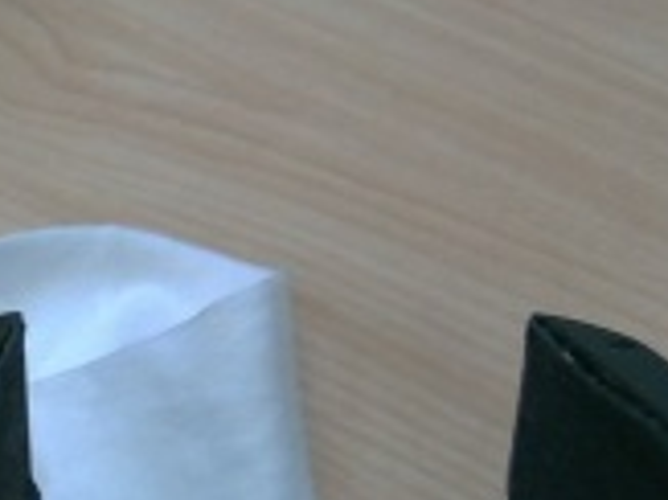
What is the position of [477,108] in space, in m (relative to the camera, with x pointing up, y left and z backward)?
(0.040, -0.040, -0.269)

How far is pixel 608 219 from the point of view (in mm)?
245

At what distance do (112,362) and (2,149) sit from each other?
9.7cm

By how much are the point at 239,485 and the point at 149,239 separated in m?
0.068

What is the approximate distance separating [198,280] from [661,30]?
0.610 feet

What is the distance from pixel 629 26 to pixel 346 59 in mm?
95

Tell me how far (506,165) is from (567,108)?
0.033 meters

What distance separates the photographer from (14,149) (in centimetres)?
23.3

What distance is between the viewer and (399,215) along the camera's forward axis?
0.236m

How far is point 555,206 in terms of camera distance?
0.804ft

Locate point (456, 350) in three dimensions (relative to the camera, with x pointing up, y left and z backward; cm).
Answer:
(-2.3, -2.7, -20.9)

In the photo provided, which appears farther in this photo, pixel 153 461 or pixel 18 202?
pixel 18 202

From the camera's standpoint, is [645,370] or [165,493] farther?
[165,493]

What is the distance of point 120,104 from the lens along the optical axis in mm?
250

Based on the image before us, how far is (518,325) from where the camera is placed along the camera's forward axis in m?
0.217

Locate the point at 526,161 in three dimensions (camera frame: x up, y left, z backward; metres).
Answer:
(0.023, -0.051, -0.256)

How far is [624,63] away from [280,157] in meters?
0.117

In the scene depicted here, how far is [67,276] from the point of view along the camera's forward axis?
0.634 feet

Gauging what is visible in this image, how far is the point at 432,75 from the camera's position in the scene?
10.90 inches

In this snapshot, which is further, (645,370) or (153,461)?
(153,461)

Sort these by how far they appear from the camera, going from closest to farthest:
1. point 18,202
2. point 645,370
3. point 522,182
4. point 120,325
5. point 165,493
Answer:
1. point 645,370
2. point 165,493
3. point 120,325
4. point 18,202
5. point 522,182

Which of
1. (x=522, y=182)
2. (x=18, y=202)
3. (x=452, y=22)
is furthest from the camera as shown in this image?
(x=452, y=22)

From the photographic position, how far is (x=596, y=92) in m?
0.280
